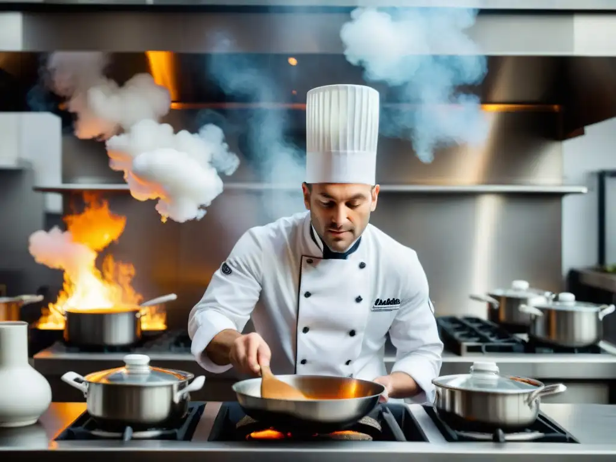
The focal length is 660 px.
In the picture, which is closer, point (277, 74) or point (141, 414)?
point (141, 414)

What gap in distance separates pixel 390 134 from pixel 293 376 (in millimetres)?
2135

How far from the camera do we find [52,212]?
337 cm

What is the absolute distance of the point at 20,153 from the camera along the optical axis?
3.38 m

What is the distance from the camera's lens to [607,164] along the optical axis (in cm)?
387

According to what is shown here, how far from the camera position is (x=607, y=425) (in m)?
1.53

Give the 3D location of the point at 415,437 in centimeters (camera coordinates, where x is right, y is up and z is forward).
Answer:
(24, -45, 143)

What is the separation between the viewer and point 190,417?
4.94 feet

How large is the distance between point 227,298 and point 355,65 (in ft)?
3.79

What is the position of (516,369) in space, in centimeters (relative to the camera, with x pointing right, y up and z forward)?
(86, -57, 270)

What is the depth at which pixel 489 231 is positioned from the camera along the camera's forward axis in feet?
11.3

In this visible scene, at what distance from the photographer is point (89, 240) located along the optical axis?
336 centimetres

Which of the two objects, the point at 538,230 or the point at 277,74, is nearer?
the point at 277,74

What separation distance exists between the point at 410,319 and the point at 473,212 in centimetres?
147

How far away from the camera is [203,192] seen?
3129 millimetres

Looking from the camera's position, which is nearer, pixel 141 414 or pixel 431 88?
pixel 141 414

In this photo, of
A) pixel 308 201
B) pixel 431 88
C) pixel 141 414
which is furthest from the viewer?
pixel 431 88

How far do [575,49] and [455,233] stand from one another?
1.20 metres

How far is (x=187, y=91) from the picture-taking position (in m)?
3.14

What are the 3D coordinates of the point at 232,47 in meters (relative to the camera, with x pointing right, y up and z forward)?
(-0.29, 0.70, 2.52)

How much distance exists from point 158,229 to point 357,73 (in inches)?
52.1

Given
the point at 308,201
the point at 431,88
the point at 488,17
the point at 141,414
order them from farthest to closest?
1. the point at 431,88
2. the point at 488,17
3. the point at 308,201
4. the point at 141,414

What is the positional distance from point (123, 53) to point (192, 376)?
60.5 inches
